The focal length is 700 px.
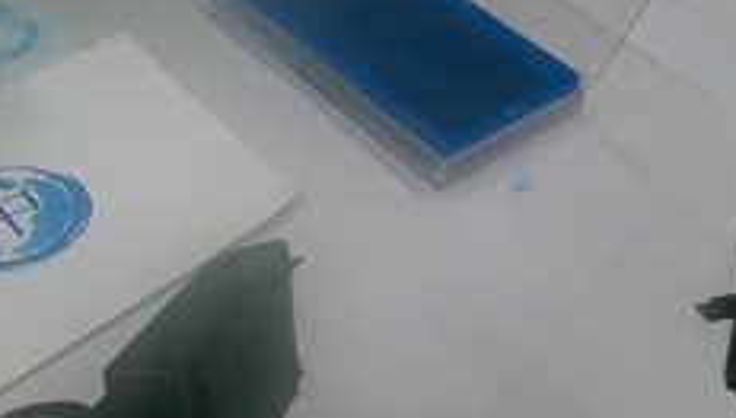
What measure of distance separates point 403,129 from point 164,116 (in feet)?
0.272

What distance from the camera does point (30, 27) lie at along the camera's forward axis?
0.282 m

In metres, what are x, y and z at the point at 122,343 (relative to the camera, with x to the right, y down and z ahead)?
(-0.063, 0.035, 0.188)

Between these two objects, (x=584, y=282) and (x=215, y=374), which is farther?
(x=584, y=282)

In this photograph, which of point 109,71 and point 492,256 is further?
point 109,71

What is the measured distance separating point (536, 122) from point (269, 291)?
20.1 centimetres

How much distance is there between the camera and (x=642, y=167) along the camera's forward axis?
0.885ft

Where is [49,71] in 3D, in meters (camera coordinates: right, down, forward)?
(-0.110, -0.047, 0.264)

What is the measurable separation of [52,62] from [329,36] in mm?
99

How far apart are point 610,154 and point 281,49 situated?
13.6 cm

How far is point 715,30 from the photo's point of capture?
363 mm

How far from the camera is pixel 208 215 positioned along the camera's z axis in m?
0.224

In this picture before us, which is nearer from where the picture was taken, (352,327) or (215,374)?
(215,374)

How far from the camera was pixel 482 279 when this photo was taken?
218 mm

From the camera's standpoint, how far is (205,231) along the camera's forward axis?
0.719 ft

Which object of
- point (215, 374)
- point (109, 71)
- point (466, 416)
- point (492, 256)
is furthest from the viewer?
point (109, 71)

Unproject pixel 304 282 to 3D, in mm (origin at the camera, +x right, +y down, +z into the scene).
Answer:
(-18, 22, 209)

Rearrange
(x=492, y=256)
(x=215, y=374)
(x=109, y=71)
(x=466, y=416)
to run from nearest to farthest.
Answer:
1. (x=215, y=374)
2. (x=466, y=416)
3. (x=492, y=256)
4. (x=109, y=71)

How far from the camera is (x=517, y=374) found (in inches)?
7.60

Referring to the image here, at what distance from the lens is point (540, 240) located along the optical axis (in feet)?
0.764

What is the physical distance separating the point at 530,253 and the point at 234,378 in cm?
16.6

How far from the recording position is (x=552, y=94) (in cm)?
27.0

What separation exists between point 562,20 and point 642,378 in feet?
0.622
